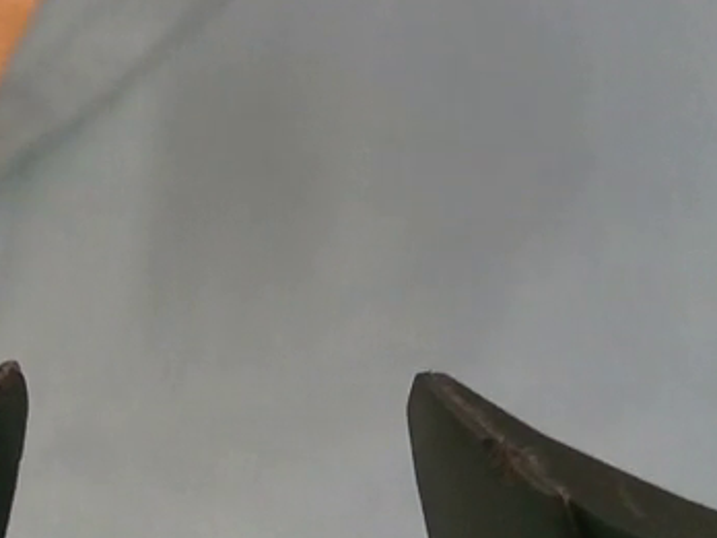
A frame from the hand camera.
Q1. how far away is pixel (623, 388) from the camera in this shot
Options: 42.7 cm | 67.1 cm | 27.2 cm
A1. 27.2 cm

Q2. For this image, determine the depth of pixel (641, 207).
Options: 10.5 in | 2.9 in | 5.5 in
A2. 10.5 in

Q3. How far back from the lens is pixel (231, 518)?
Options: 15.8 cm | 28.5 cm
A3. 28.5 cm

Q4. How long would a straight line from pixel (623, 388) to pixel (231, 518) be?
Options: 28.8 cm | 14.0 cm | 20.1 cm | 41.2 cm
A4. 14.0 cm

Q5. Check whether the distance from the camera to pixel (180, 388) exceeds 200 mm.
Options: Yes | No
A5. Yes

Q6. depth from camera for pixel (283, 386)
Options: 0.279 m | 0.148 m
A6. 0.279 m

